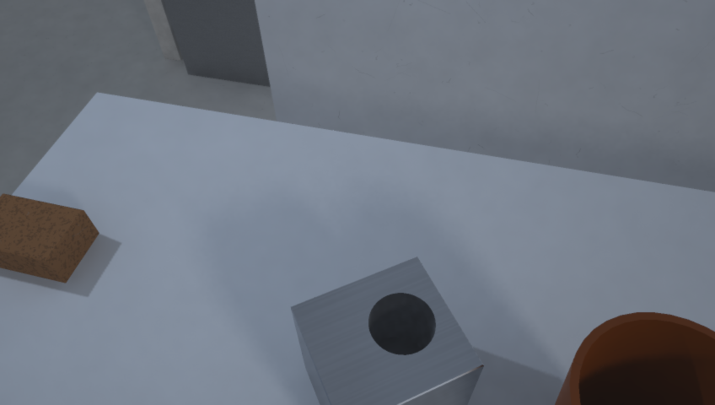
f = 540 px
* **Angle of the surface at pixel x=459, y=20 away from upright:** 0°
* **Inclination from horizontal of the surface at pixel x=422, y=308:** 90°
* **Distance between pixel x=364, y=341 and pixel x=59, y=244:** 8 inches
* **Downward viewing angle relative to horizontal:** 51°
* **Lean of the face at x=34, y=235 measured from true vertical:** 90°
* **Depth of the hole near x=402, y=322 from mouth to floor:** 2 inches
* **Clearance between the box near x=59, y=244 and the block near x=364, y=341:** 6 inches
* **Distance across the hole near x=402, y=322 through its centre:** 1 inch
